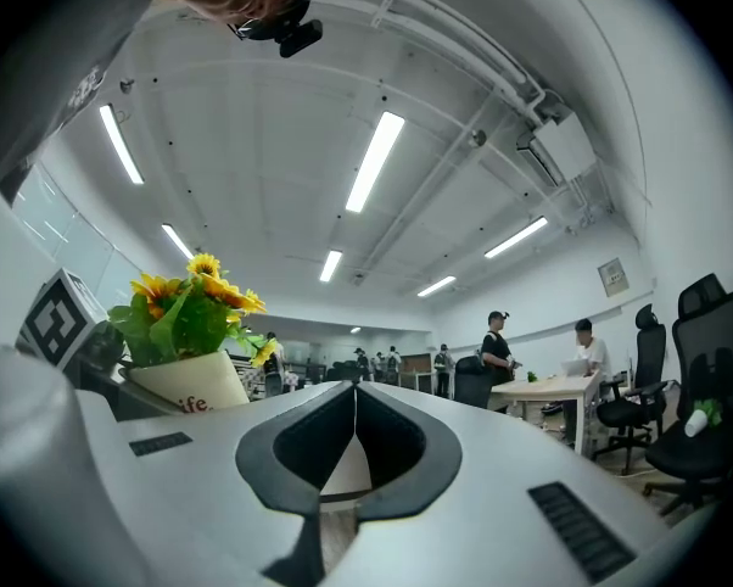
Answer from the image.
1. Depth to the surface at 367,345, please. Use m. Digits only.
6.13
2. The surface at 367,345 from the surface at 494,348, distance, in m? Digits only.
4.60
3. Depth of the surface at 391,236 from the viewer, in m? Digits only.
3.62
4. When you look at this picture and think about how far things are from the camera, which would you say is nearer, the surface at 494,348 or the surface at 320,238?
surface at 494,348
